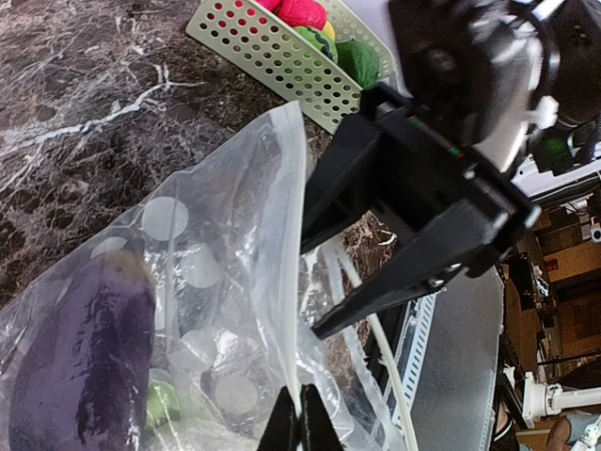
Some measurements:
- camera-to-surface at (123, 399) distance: 117 mm
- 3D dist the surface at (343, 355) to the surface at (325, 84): 289 mm
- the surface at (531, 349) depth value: 1666 mm
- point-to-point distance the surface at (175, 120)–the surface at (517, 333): 2297 mm
